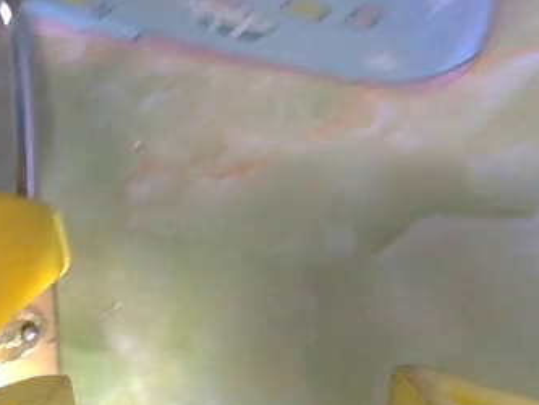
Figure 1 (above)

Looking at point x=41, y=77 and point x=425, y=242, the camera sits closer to point x=425, y=242.
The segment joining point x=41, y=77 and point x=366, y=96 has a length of 8.7 centimeters.
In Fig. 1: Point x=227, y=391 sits 12.3 centimeters from the camera.
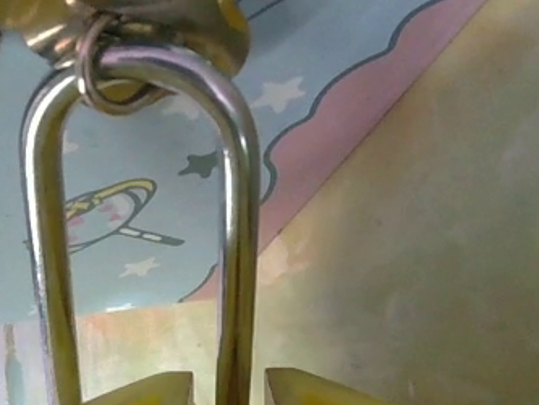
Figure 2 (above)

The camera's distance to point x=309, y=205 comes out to 10.8 centimeters.
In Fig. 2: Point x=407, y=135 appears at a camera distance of 8.9 centimeters.
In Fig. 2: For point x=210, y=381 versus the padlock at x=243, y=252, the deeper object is point x=210, y=381.
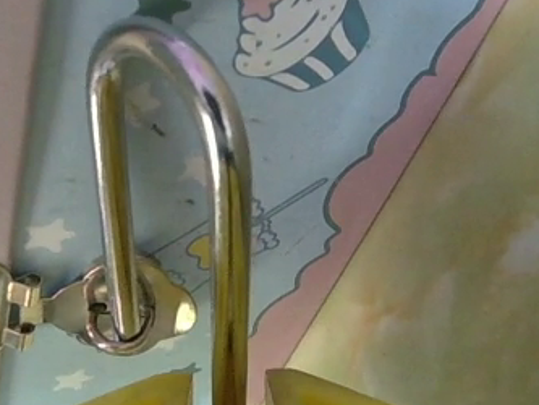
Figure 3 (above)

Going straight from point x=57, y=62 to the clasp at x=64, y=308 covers 4.7 centimeters.
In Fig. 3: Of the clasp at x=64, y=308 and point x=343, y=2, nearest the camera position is point x=343, y=2.
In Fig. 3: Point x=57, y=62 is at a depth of 7.8 centimeters.
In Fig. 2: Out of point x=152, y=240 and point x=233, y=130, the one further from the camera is point x=152, y=240.
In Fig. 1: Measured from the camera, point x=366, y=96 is 12.2 centimeters away.
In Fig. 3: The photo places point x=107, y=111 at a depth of 8.2 centimeters.
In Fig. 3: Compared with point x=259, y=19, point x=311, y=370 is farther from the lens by 4.7 centimeters.
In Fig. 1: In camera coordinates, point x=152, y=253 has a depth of 13.5 centimeters.
